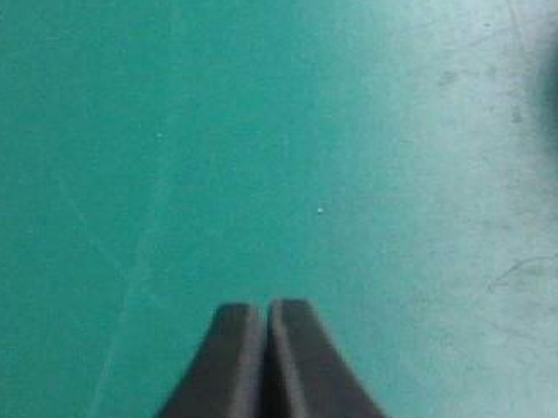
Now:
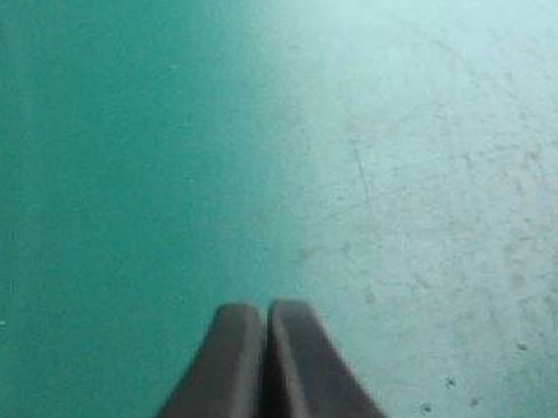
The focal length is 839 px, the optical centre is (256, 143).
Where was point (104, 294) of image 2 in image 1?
[254, 112]
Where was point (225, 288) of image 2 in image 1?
[372, 110]
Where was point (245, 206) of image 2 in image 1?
[389, 32]
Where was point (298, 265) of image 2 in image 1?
[443, 87]
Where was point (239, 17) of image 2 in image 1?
out of view
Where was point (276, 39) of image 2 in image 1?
out of view
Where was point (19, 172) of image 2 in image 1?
[167, 2]
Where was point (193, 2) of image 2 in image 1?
out of view
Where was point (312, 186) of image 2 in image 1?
[457, 13]
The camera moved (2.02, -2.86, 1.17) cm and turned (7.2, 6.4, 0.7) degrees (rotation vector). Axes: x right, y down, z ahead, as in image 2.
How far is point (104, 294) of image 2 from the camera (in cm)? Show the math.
Same point in image 1: (254, 112)
Lens distortion: small
Corrected for the turn = (254, 112) rotated by (-7.2, -6.4, -0.7) degrees = (160, 218)
Parallax in y = 218 - 294 = -76 px
Pixels from centre = 218 - 143 = 75 px
Depth = (focal length · move down - pixels from centre · move ahead) / parallax = (839 · (-2.86) - 75 · 1.17) / (-76) = (-2399.54 - 87.75) / (-76) = -2487.29 / (-76) = 32.7 cm
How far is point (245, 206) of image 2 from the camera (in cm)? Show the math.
Same point in image 1: (389, 32)
Lens distortion: small
Corrected for the turn = (389, 32) rotated by (-7.2, -6.4, -0.7) degrees = (293, 138)
Parallax in y = 138 - 206 = -68 px
Pixels from centre = 138 - 143 = -5 px
Depth = (focal length · move down - pixels from centre · move ahead) / parallax = (839 · (-2.86) - (-5) · 1.17) / (-68) = (-2399.54 - (-5.85)) / (-68) = -2393.69 / (-68) = 35.2 cm
